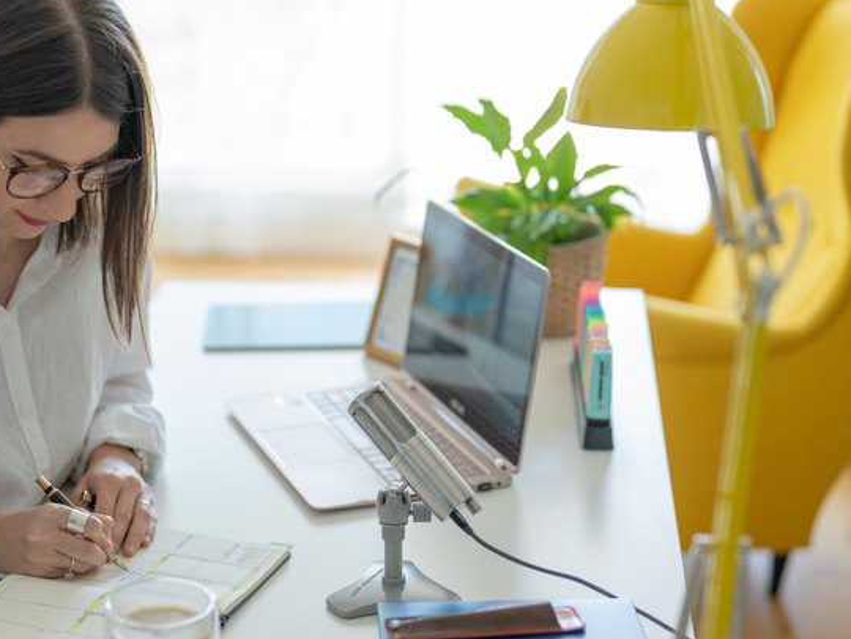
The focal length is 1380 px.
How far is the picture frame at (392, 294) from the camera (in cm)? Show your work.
Opposite edges: (404, 236), (382, 363)
Actual span: about 17.9 cm
Apparent span = sqrt((404 - 382)^2 + (363 - 236)^2) = 129 px
Distance from the camera = focal length * actual span / apparent span = 1380 * 17.9 / 129 = 191.5 cm
